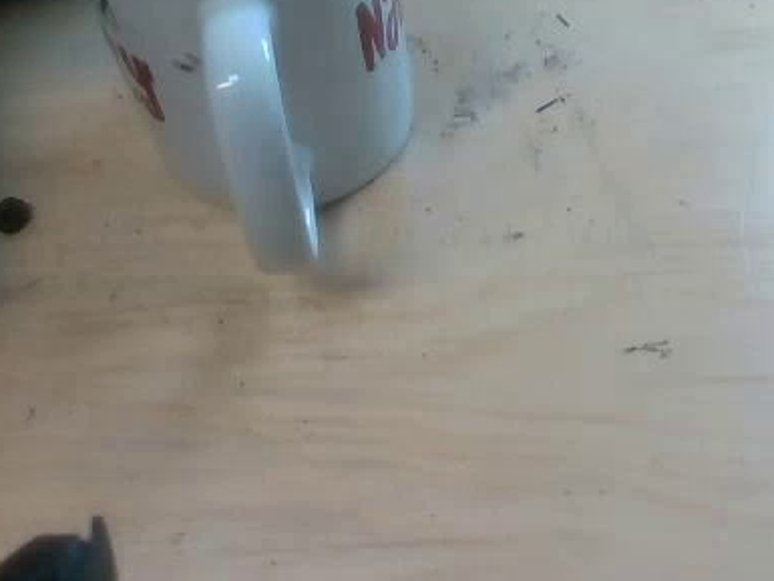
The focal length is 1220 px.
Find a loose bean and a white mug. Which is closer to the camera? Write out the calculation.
Loose bean: at (9, 216), depth ≈ 36.8 cm
White mug: at (244, 19), depth ≈ 28.8 cm
Depths: 28.8 < 36.8
Closer to the camera: white mug
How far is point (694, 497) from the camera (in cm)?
30.0
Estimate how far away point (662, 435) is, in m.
0.311
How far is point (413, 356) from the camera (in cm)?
33.0
